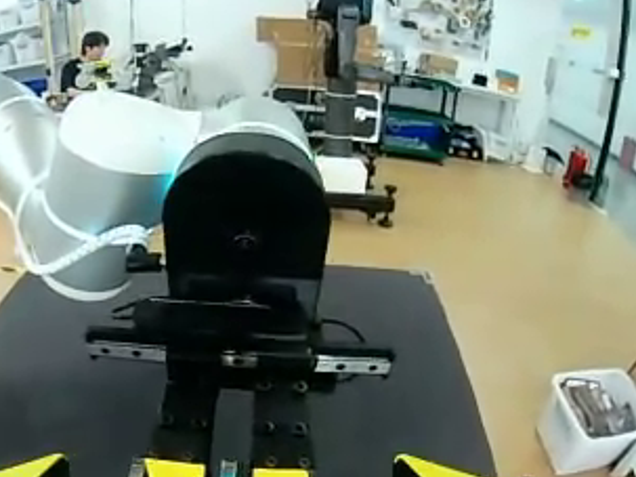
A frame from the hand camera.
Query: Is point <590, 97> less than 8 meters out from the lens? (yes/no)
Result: Yes.
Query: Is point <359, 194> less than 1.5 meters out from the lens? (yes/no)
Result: No.
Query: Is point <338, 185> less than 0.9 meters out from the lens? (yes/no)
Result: No.
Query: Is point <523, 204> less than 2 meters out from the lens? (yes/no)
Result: No.
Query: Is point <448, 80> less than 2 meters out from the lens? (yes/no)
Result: No.
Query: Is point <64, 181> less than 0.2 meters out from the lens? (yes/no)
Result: No.
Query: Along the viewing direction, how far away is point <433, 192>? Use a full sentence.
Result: The z-distance from the camera to point <433, 192> is 2.99 meters.
